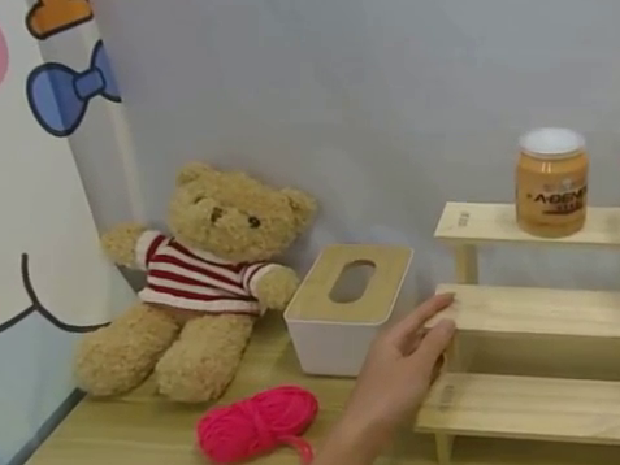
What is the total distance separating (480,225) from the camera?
0.60m

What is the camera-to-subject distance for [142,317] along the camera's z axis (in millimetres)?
762

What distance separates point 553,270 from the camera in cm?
71.7

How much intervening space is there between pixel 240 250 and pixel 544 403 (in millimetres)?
365

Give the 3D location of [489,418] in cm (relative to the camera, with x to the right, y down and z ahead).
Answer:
(14.5, 17.3, 53.9)

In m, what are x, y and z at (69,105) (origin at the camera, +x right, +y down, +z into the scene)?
(-0.225, -0.139, 0.757)

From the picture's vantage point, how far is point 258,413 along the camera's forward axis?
0.62 meters

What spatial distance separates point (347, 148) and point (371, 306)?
209 millimetres

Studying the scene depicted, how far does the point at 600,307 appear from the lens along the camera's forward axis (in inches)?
21.72

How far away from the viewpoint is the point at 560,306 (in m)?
0.56

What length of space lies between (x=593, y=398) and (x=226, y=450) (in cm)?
32.1

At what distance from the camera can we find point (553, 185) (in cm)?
52.7

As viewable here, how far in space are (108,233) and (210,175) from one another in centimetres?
13.1

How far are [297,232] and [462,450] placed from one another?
1.065 ft

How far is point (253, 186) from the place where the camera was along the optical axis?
0.76 m

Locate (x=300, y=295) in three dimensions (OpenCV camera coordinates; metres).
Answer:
(-0.008, 0.069, 0.694)

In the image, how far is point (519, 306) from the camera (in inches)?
22.32

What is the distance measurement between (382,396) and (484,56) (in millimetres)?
401
